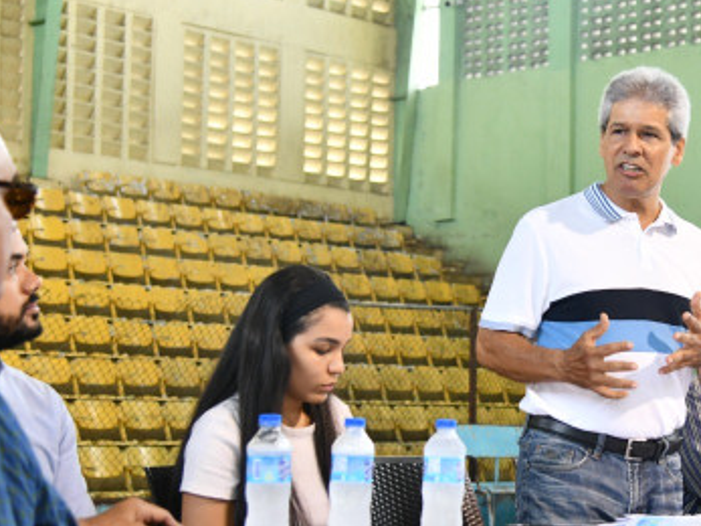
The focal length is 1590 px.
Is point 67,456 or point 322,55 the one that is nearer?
point 67,456

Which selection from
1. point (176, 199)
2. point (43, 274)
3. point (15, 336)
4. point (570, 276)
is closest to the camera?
point (15, 336)

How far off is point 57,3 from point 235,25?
5.51 ft

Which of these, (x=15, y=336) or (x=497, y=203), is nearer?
(x=15, y=336)

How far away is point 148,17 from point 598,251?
9561 millimetres

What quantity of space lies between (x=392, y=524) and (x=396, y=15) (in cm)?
1114

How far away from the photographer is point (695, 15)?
12.0m

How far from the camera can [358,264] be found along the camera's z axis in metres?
12.3

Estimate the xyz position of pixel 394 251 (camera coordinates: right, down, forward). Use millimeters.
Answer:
(363, -90, 12989)

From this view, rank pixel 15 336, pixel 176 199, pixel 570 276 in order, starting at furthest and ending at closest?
1. pixel 176 199
2. pixel 570 276
3. pixel 15 336

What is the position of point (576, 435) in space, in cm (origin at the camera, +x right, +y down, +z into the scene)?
(46, 35, 319)

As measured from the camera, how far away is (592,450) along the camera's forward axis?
3186 mm

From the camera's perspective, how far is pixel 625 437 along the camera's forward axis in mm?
3185

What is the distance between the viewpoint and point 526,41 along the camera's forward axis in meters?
13.1

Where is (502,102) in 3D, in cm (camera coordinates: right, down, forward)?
(126, -134, 1327)

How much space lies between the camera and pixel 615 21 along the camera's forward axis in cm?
1251

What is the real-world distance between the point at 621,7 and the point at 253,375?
9.97 metres

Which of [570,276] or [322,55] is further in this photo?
[322,55]

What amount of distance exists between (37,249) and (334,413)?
7.18m

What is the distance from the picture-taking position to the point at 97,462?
8973 millimetres

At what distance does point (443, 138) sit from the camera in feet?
44.7

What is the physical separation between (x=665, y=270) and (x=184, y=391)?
688cm

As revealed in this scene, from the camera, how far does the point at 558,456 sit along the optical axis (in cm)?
320
